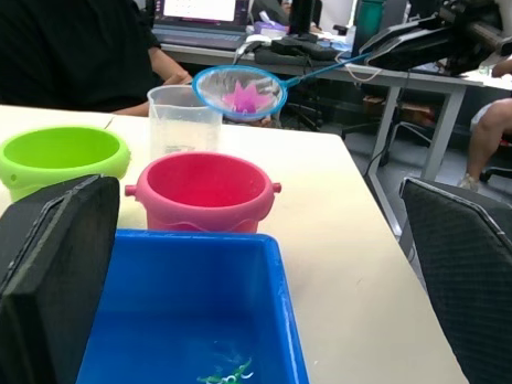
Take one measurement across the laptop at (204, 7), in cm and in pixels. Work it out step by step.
Real span ≈ 30.0 cm
Endpoints: (155, 3), (249, 12)
Span in pixels = √((249 − 155)² + (12 − 3)²) = 94 px
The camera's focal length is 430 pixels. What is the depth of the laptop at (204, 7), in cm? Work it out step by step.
Distance from the camera = focal length × real span ÷ span in pixels = 430 × 30.0 ÷ 94 = 137.2 cm
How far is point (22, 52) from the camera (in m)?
0.85
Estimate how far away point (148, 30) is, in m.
1.10
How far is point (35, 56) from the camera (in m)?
0.86
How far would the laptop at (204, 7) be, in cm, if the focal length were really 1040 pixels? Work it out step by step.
Distance from the camera = focal length × real span ÷ span in pixels = 1040 × 30.0 ÷ 94 = 331.9 cm
